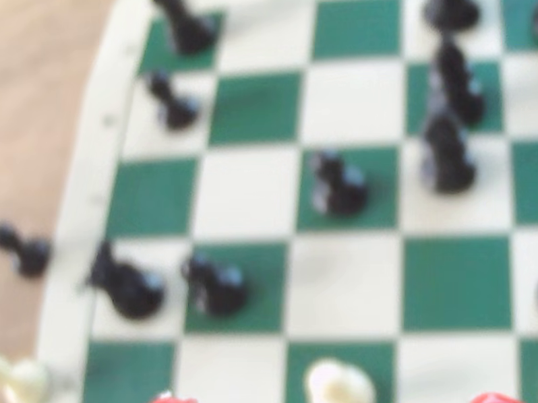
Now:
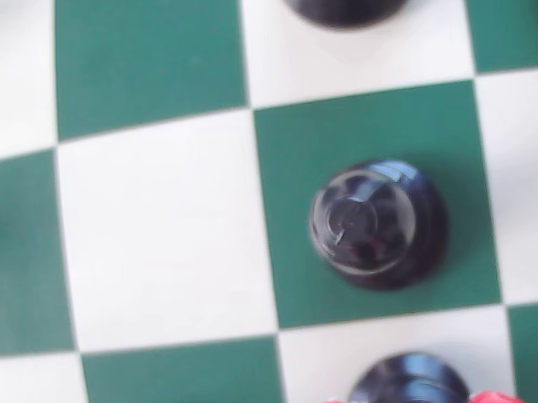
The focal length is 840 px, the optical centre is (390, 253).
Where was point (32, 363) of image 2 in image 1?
[269, 158]
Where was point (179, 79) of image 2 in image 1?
[370, 52]
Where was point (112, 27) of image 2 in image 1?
[341, 29]
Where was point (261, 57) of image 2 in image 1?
[409, 47]
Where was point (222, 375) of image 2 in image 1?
[369, 166]
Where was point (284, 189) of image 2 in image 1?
[412, 96]
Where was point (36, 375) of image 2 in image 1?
[270, 164]
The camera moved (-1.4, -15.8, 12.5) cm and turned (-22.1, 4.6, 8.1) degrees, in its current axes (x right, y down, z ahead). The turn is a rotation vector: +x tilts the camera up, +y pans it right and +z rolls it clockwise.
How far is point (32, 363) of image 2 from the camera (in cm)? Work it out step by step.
In image 1: (269, 158)
Lens distortion: too large to triangulate
Depth by eye ≈ 14.1 cm
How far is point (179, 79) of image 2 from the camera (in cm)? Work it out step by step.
In image 1: (370, 52)
Lens distortion: too large to triangulate
Depth by eye ≈ 13.8 cm
